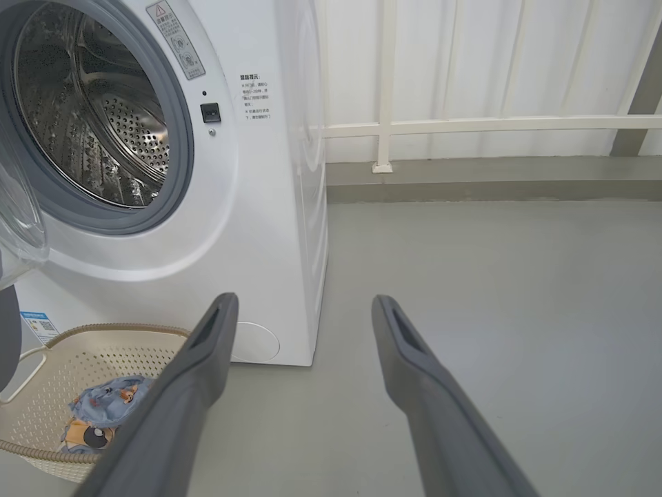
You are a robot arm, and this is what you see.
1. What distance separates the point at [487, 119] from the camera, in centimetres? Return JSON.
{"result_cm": 110.6}
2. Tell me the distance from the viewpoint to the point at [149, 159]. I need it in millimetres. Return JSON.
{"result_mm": 631}
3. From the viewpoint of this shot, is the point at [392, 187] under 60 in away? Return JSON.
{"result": true}
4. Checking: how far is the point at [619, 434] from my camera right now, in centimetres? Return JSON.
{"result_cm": 49.5}
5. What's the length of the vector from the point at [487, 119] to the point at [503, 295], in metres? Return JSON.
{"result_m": 0.624}
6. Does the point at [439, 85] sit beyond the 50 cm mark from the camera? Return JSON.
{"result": true}
